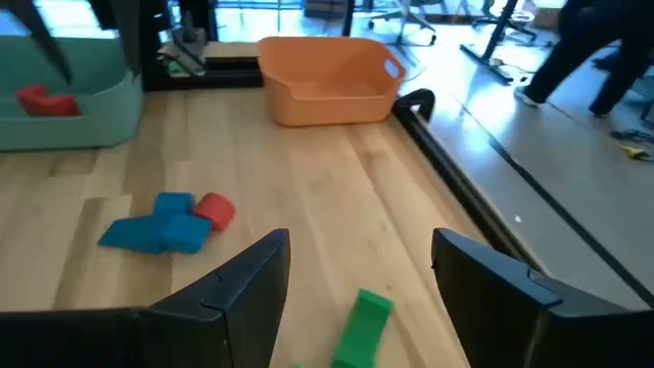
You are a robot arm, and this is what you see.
Which side edge of the image does the green block at (355, 353) fail to be nearer to than the small blue block at (187, 230), right or left?
Left.
Measured horizontally, which is nearer the right border of the photo: the green block at (355, 353) or the small blue block at (187, 230)?
The green block.
